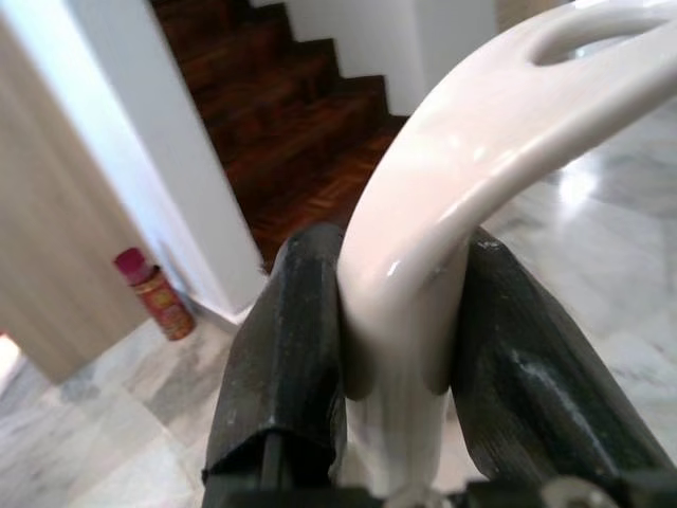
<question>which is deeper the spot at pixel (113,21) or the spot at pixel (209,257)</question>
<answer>The spot at pixel (209,257).</answer>
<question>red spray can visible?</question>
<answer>Yes.</answer>
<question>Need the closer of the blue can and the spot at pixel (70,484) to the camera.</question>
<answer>The camera can't see the blue can from here.</answer>
